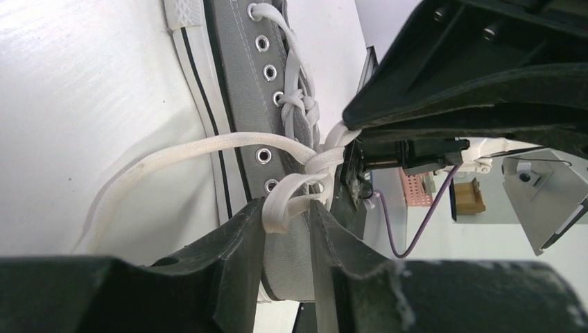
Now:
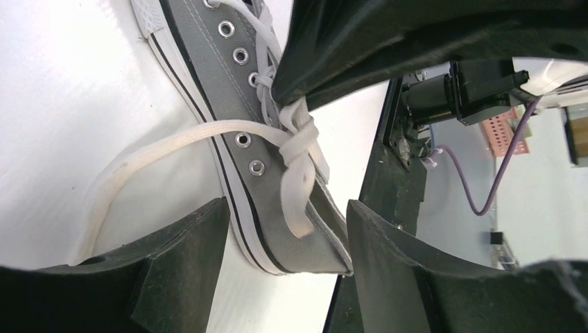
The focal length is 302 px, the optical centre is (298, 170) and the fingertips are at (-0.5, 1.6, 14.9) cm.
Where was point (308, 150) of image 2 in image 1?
[328, 169]
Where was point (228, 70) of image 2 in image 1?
[258, 83]
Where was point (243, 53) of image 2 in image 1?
[272, 70]
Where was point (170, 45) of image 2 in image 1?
[202, 44]
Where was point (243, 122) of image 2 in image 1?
[275, 136]
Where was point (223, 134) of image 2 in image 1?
[250, 146]
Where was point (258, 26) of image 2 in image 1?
[295, 46]
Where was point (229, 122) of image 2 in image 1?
[263, 135]
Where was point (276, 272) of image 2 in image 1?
[262, 299]
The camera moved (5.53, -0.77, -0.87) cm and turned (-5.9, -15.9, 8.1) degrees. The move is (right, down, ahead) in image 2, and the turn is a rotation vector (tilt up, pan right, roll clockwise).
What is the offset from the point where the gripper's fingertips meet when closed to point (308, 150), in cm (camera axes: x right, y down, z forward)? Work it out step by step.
Same point in image 1: (328, 169)
Lens distortion: small
With the camera's turn undone = (328, 169) rotated by (5.9, 15.9, -8.1) degrees = (415, 126)
Disparity in x = 415 - 308 = 107 px
Pixels from centre = 415 - 298 = 117 px
Depth = (focal length × move right - pixels from centre × move ahead) / disparity = (302 × 5.53 - 117 × (-0.87)) / 107 = (1670.06 - (-101.79)) / 107 = 1771.85 / 107 = 16.6 cm
Right of the camera = (x - centre x) × depth / focal length = (308 - 298) × 16.6 / 302 = 0.5 cm
Down from the camera = (y - centre y) × depth / focal length = (150 - 170) × 16.6 / 302 = -1.1 cm
From the fingertips = (right, down, depth) - fingertips = (0.5, -1.1, 16.6) - (-0.5, 1.6, 14.9) = (1.0, -2.7, 1.7) cm
Would the fingertips close on that exact spot? no
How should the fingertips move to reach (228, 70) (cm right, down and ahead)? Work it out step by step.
Same point in image 1: (258, 83)
Lens distortion: small
With the camera's turn undone = (258, 83) rotated by (5.9, 15.9, -8.1) degrees = (328, 49)
Disparity in x = 328 - 228 = 100 px
Pixels from centre = 328 - 298 = 30 px
Depth = (focal length × move right - pixels from centre × move ahead) / disparity = (302 × 5.53 - 30 × (-0.87)) / 100 = (1670.06 - (-26.1)) / 100 = 1696.16 / 100 = 17.0 cm
Right of the camera = (x - centre x) × depth / focal length = (228 - 298) × 17.0 / 302 = -3.9 cm
Down from the camera = (y - centre y) × depth / focal length = (70 - 170) × 17.0 / 302 = -5.6 cm
From the fingertips = (right, down, depth) - fingertips = (-3.9, -5.6, 17.0) - (-0.5, 1.6, 14.9) = (-3.4, -7.2, 2.1) cm
Would the fingertips close on that exact spot? no
